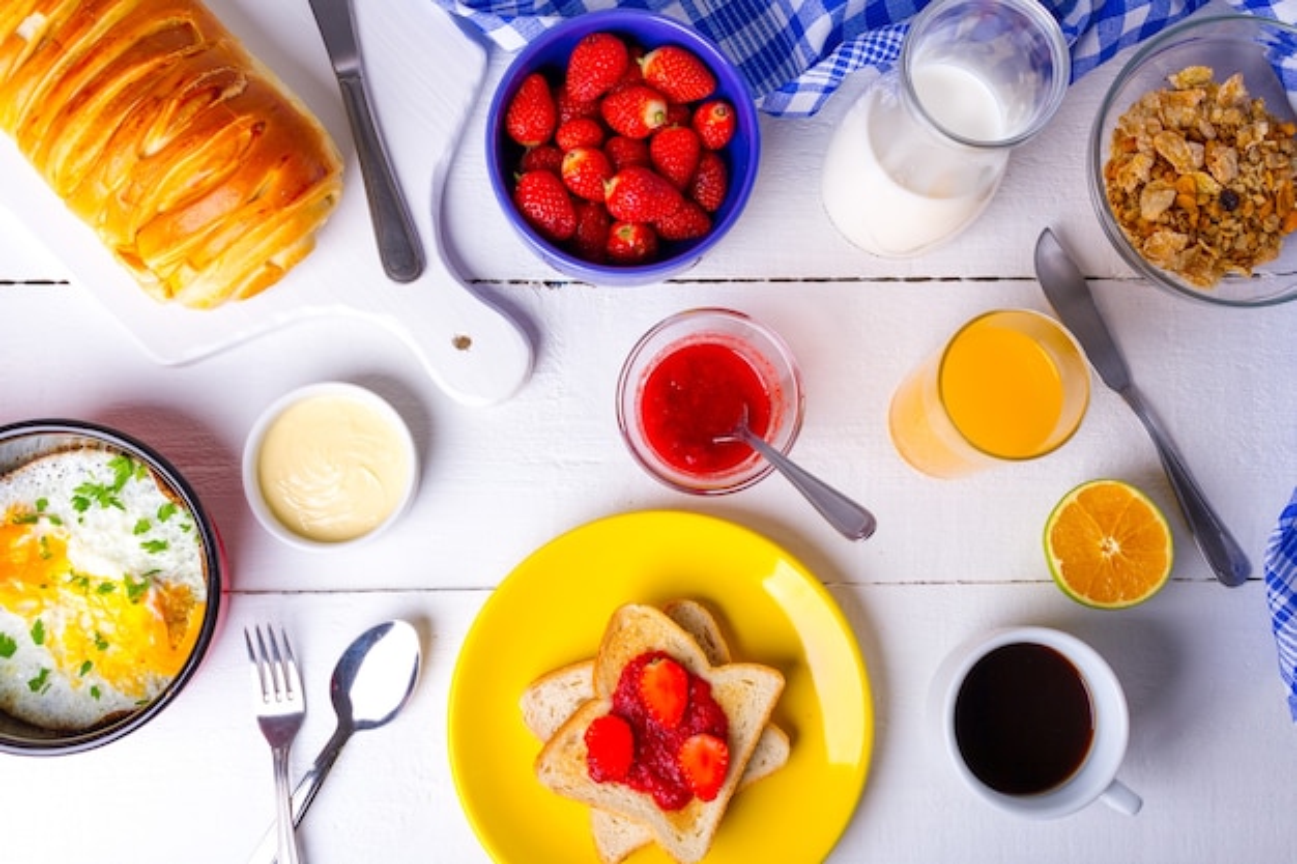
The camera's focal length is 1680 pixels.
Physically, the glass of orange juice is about 10 centimeters in length.
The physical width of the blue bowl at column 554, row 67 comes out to 13 centimeters.
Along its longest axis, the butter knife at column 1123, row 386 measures 21 centimeters.
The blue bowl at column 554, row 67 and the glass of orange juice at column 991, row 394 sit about 27 centimeters from each other.
